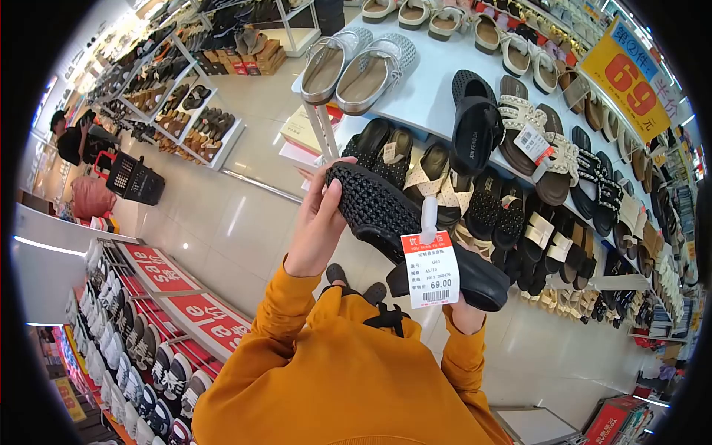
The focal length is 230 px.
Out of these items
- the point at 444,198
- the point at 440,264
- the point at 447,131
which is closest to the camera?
the point at 440,264

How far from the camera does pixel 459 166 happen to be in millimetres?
292

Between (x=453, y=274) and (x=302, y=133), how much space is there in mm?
894

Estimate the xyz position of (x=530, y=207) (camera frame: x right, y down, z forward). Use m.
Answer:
(0.550, -0.083, 0.609)

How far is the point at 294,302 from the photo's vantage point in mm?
304

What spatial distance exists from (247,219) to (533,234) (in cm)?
177.3

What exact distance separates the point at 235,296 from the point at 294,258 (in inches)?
63.07

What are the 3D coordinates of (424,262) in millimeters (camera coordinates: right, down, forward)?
(50, 25, 185)

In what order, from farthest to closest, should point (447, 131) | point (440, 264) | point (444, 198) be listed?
1. point (444, 198)
2. point (447, 131)
3. point (440, 264)

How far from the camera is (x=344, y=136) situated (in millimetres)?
675

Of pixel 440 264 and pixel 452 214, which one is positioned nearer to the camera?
pixel 440 264

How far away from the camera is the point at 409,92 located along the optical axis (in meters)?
0.342

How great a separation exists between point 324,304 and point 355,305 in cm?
8.6

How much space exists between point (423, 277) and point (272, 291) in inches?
8.54

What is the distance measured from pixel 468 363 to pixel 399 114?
1.389ft

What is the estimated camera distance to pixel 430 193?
1.927 feet

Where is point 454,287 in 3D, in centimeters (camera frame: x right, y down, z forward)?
(8.0, 4.8, 18.7)

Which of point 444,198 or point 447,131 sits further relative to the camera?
point 444,198

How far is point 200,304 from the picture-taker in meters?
1.091

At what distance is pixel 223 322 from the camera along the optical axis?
104.9cm

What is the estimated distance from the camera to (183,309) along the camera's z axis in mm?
889

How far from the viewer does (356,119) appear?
0.691m

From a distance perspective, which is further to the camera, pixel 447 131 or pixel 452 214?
pixel 452 214
